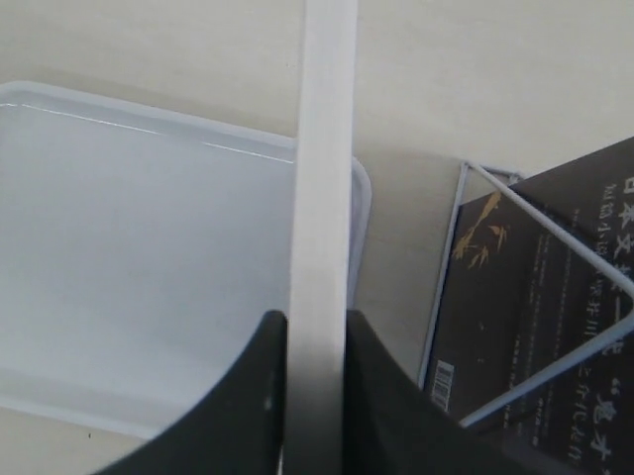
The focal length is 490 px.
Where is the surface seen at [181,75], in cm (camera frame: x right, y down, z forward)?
(-9.1, -9.7, 33.4)

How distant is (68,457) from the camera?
0.29m

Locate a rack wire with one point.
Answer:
(440, 287)

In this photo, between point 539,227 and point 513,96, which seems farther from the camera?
point 513,96

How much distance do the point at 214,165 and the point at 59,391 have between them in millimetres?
165

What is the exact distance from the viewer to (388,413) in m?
0.07

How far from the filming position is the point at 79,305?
0.30 metres

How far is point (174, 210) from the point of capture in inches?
12.43

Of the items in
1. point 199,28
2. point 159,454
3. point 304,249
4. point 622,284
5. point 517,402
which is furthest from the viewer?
point 199,28

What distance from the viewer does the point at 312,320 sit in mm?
93

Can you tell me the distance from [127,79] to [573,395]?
31.1 centimetres

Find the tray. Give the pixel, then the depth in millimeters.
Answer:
(139, 258), 310 millimeters

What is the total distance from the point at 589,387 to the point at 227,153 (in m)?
0.24

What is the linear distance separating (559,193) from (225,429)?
0.19 m

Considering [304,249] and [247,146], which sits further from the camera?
[247,146]

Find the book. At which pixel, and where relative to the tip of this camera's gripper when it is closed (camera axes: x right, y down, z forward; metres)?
(323, 178), offset (0.002, -0.040, -0.024)

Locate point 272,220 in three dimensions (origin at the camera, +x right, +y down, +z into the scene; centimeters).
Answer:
(-2.8, 0.2, 31.7)

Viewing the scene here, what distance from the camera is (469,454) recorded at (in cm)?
6.4

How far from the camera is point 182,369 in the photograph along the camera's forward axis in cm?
29.9

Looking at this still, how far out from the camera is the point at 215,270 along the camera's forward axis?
0.31 meters
